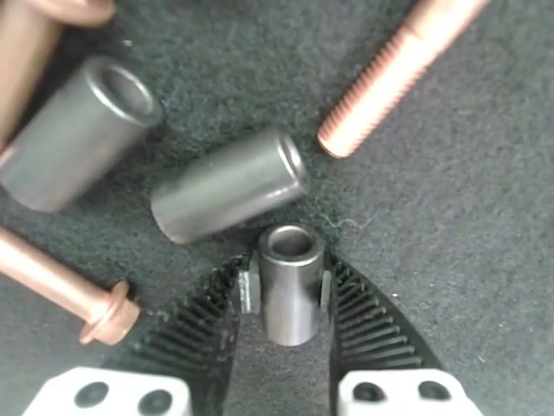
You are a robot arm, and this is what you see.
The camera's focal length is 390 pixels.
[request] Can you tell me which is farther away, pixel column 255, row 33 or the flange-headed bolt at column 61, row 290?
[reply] the flange-headed bolt at column 61, row 290
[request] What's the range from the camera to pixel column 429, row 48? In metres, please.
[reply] 0.08 metres
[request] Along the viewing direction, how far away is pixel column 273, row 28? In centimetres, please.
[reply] 9 centimetres
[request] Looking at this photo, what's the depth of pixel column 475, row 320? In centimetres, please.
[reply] 13 centimetres
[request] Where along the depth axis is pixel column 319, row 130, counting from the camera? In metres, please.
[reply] 0.10 metres
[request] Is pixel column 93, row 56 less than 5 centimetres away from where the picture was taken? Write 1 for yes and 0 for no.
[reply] 0
